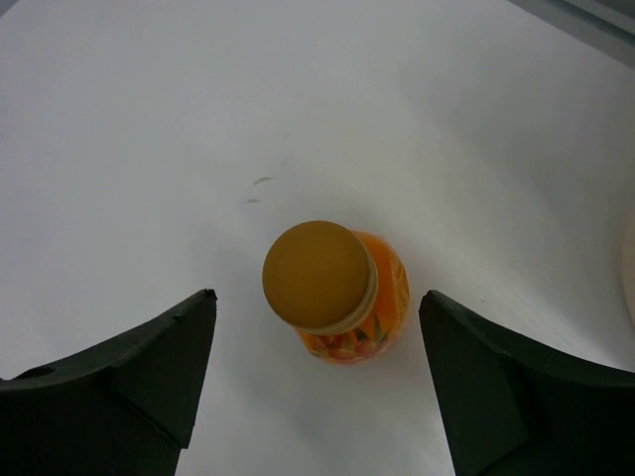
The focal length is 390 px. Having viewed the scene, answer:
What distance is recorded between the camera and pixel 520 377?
7.6 centimetres

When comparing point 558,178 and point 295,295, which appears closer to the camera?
point 295,295

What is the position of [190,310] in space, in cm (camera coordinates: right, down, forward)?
(-4.1, 2.1, 12.1)

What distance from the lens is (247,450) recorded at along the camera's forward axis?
234 millimetres

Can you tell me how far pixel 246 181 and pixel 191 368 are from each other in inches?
7.16

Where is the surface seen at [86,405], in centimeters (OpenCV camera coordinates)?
(-4.1, 2.8, 6.7)

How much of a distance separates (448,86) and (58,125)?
1.067 feet

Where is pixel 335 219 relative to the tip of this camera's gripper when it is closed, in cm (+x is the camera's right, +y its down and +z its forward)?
(1.0, -3.7, 11.2)

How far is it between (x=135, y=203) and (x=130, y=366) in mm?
245

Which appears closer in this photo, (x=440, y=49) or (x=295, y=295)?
(x=295, y=295)

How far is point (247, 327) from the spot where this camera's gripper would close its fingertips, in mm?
120

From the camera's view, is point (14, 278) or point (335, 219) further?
point (14, 278)

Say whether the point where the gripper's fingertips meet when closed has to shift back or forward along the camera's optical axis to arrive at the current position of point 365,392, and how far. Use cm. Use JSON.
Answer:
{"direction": "forward", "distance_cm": 8.0}

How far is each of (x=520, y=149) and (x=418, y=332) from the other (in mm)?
134

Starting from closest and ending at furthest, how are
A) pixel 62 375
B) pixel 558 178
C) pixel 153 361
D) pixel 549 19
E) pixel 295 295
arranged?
1. pixel 62 375
2. pixel 153 361
3. pixel 295 295
4. pixel 558 178
5. pixel 549 19

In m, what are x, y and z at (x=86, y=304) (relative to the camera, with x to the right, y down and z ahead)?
(-0.174, 0.045, 0.283)

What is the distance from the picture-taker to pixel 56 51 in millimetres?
361

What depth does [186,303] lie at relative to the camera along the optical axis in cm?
12.8

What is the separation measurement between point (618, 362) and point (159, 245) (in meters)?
0.29

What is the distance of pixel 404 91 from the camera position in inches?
10.84

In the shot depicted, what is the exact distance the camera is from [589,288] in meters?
0.22

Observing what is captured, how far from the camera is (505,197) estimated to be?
0.792ft

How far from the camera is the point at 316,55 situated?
0.30 m

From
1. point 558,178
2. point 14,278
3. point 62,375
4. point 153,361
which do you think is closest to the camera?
point 62,375

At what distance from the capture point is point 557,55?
259 millimetres

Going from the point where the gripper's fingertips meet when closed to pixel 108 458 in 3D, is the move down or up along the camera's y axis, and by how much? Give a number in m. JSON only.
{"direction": "down", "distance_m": 0.020}

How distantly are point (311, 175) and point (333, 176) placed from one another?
0.02 m
